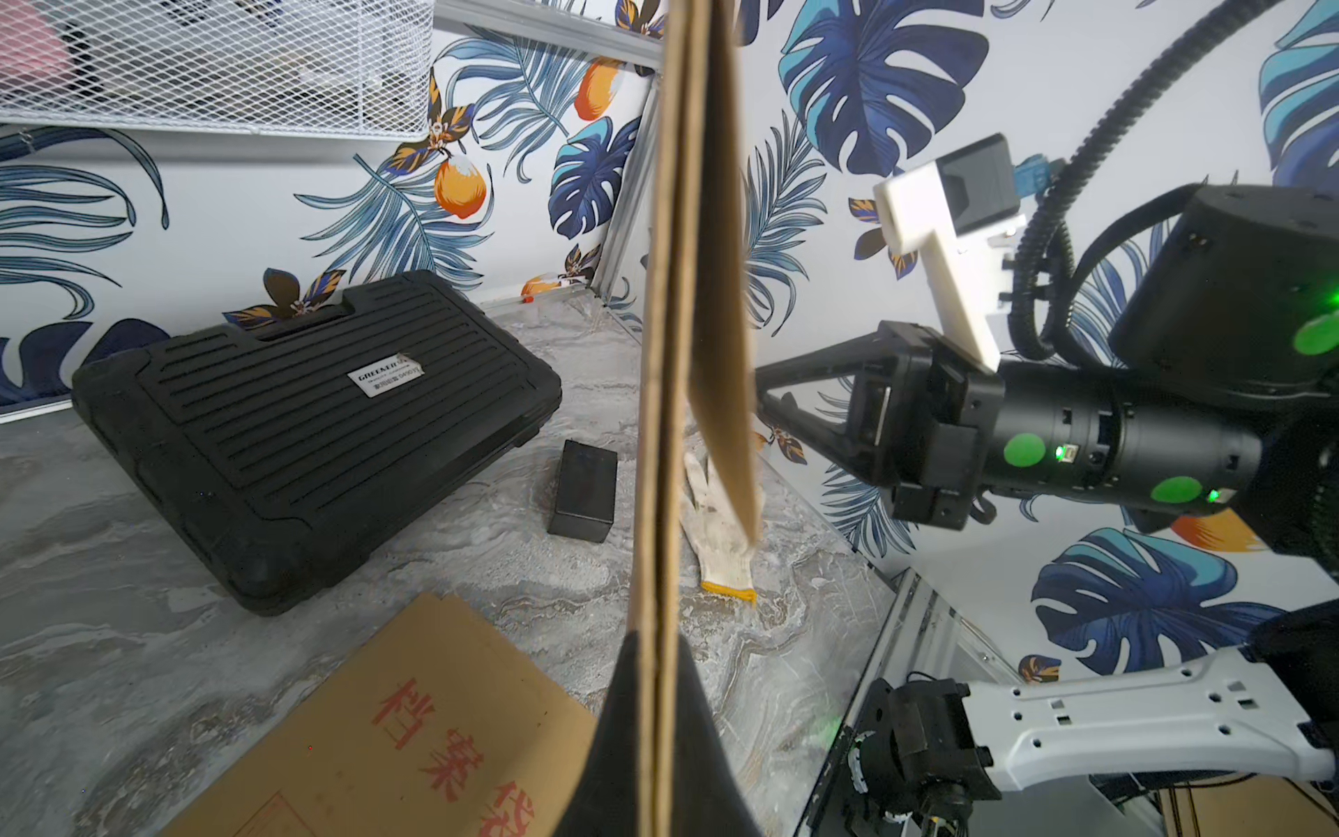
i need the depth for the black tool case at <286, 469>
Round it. 41 centimetres
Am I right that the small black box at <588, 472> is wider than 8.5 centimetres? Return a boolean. False
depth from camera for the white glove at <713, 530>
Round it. 63 centimetres
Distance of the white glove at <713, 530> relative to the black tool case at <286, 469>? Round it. 47 centimetres
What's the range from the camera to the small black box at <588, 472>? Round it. 57 centimetres
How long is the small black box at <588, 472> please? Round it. 11 centimetres
